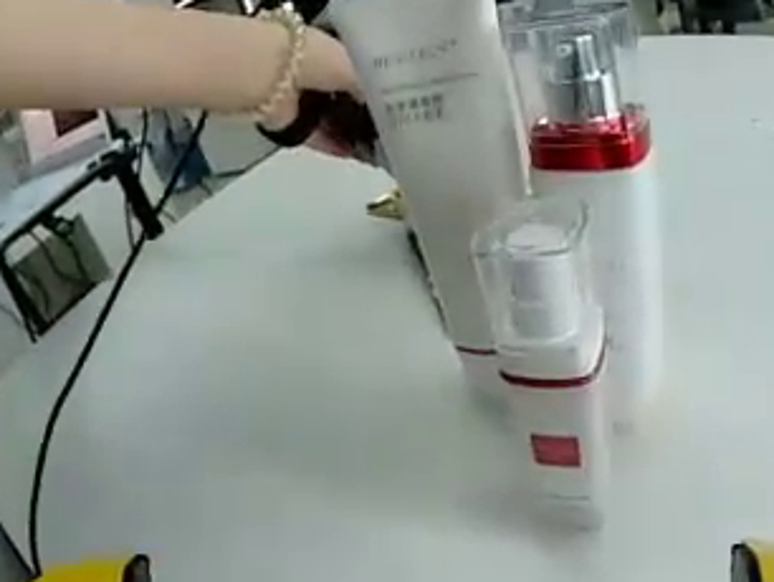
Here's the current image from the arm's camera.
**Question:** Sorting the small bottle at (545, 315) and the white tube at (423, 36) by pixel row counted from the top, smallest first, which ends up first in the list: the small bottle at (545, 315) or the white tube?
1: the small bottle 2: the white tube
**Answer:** 2

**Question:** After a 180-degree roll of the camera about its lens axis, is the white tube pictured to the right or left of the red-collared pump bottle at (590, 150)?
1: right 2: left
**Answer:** 1

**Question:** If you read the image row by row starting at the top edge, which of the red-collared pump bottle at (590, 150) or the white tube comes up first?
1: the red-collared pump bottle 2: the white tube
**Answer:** 2

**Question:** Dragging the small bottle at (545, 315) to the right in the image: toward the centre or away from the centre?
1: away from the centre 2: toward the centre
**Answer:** 1

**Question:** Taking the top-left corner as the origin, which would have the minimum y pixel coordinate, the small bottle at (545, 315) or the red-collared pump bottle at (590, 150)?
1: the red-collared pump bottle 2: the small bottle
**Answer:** 1

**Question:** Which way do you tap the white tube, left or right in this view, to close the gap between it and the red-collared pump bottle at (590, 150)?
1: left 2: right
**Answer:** 2

